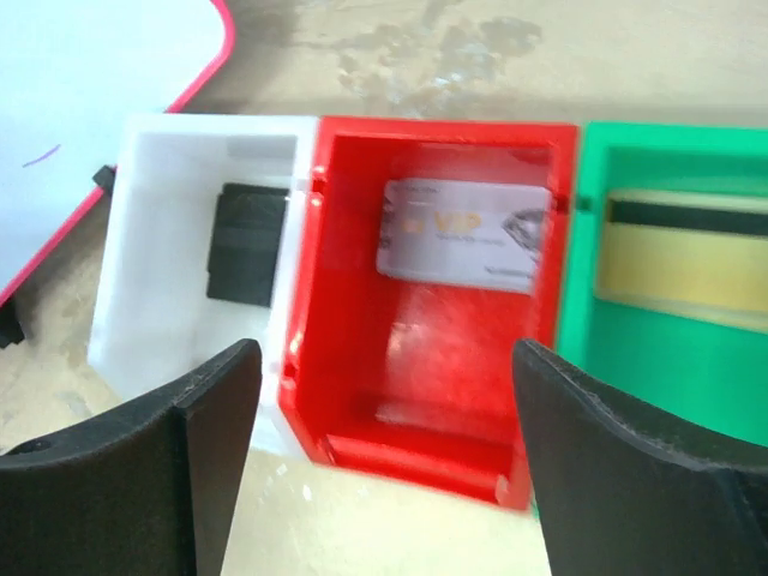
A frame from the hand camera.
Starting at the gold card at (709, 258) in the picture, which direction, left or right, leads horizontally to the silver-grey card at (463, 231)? Left.
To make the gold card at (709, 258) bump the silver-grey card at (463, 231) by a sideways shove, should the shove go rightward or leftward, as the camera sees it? Leftward.
